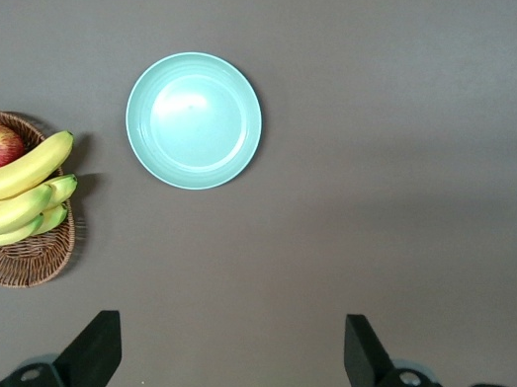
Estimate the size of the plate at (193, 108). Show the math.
Actual size ≈ 19.8 cm
Edges: (193, 52), (193, 189)
Apparent size = 189 − 52 = 137 px
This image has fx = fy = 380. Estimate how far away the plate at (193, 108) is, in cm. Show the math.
Distance from the camera = focal length × actual size ÷ apparent size = 380 × 19.8 ÷ 137 = 54.9 cm
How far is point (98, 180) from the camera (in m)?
0.60
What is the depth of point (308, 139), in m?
0.58
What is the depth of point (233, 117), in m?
0.57
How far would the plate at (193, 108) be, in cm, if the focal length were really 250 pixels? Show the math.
Distance from the camera = focal length × actual size ÷ apparent size = 250 × 19.8 ÷ 137 = 36.1 cm
